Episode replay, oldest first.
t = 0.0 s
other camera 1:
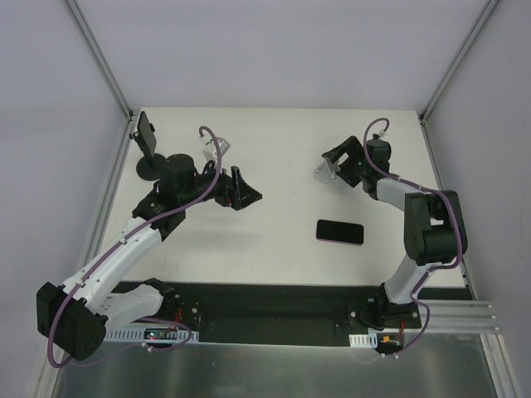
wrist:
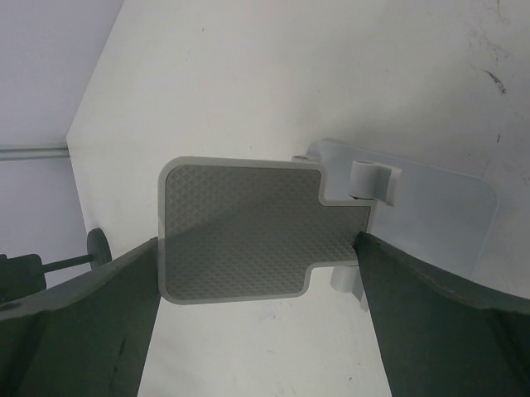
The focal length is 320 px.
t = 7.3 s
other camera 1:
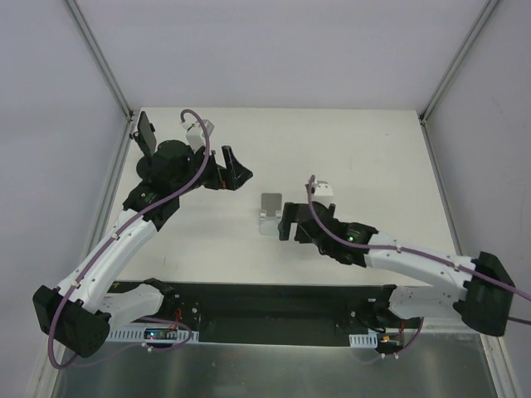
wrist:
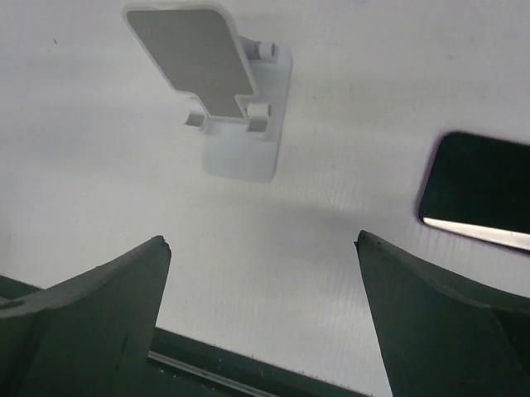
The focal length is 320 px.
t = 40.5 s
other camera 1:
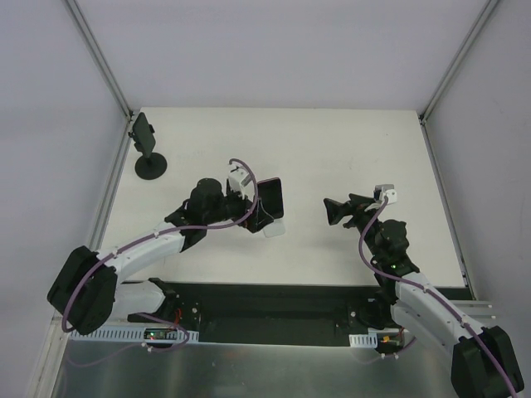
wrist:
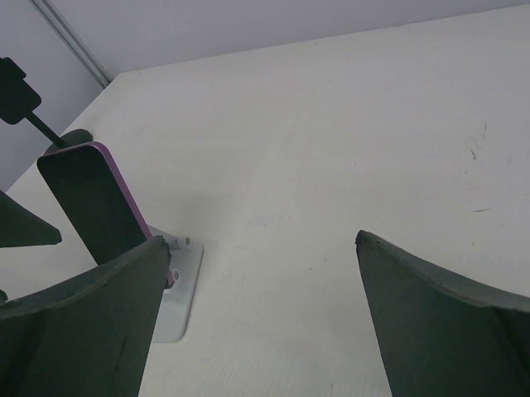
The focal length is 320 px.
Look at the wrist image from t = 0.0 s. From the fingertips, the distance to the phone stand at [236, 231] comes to 1.9 cm.
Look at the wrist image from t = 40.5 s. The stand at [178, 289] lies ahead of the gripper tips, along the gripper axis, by 6.7 cm.
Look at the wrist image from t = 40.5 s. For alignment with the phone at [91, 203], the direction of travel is left.
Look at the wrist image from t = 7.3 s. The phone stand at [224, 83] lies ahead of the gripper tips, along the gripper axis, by 10.7 cm.
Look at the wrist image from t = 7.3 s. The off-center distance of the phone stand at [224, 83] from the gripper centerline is 2.5 cm left.
